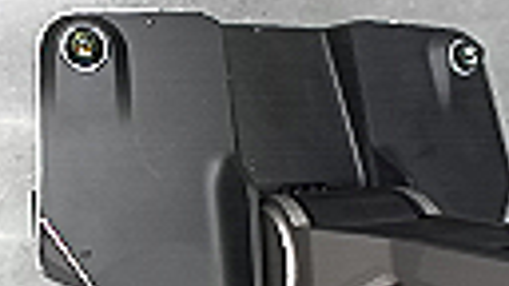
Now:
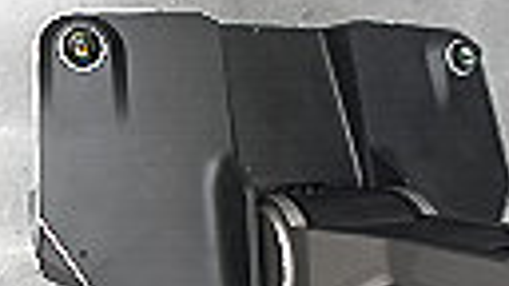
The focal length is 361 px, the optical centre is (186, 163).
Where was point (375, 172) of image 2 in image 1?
[378, 172]
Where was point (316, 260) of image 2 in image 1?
[320, 260]
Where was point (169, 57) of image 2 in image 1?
[171, 57]
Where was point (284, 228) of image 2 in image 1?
[288, 228]
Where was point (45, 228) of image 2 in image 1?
[46, 224]
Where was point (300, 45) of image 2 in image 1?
[302, 45]
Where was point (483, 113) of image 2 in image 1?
[485, 113]
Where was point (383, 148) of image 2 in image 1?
[386, 149]
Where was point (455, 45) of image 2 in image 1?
[457, 45]
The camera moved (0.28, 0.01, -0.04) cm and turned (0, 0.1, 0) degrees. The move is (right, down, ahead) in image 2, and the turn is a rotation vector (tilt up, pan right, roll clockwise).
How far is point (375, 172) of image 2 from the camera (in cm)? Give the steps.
Match in image 1: (378, 172)
Lens distortion: small
Without the rotation = (378, 172) rotated by (0, -0.1, 0) degrees = (377, 172)
Shift in x = 377 - 375 = 2 px, too small to triangulate
Estimated depth ≈ 48.5 cm
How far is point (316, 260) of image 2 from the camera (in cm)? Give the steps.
Match in image 1: (320, 260)
Lens distortion: small
Without the rotation = (320, 260) rotated by (0, -0.1, 0) degrees = (319, 260)
Shift in x = 319 - 316 = 3 px, too small to triangulate
Estimated depth ≈ 31.6 cm
